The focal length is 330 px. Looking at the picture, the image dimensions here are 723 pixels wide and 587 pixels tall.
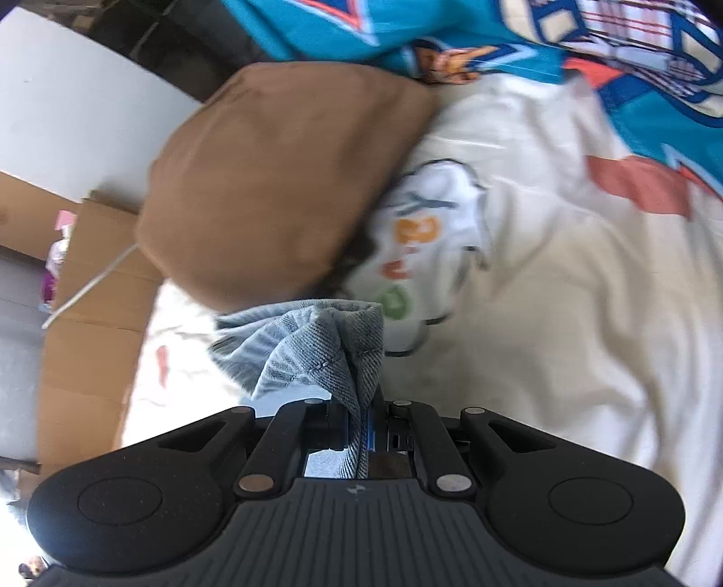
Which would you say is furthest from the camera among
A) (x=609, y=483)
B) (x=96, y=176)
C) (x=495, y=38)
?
(x=96, y=176)

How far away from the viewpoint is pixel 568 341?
0.193 meters

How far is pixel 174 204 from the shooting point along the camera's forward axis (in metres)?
0.310

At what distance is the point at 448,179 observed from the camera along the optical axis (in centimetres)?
27.7

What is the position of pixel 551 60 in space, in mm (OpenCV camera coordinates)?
(162, -218, 197)

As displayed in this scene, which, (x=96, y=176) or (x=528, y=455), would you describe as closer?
(x=528, y=455)

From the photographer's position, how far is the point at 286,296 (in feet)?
0.922

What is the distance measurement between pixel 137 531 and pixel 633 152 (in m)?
0.307

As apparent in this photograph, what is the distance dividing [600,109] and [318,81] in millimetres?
263

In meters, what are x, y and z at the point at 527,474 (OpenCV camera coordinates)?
(0.033, 0.033, 0.057)

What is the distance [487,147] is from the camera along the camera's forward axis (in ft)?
0.850

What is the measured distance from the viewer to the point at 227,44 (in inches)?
19.04

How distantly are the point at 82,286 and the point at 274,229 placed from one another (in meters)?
0.446

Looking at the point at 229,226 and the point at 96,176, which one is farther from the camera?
the point at 96,176

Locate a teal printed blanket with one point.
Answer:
(588, 54)

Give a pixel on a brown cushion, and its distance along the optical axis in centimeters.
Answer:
[280,181], 27.4 centimeters

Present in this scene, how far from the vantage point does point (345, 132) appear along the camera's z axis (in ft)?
0.870

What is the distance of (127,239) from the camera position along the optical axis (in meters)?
0.460

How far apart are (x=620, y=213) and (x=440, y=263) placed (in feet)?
0.485
